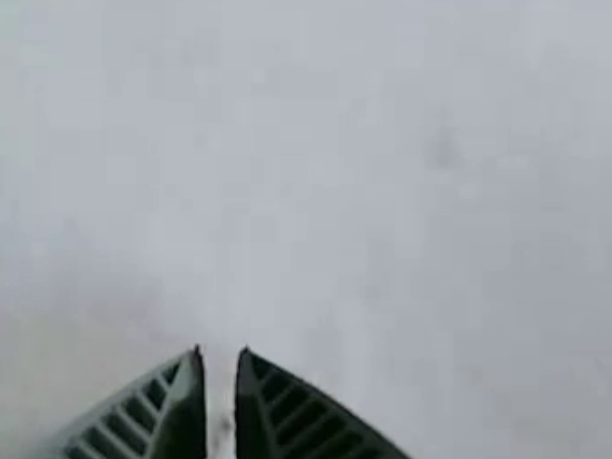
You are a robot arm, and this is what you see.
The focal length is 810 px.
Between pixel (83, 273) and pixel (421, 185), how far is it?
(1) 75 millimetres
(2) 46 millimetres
1

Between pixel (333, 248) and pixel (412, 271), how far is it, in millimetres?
17 millimetres

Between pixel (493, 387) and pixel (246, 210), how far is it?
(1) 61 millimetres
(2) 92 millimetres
1

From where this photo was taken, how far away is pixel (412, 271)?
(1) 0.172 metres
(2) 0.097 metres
1

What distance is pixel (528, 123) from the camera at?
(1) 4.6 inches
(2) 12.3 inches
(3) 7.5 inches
3

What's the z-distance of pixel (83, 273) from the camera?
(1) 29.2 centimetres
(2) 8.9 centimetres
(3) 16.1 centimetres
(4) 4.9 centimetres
3

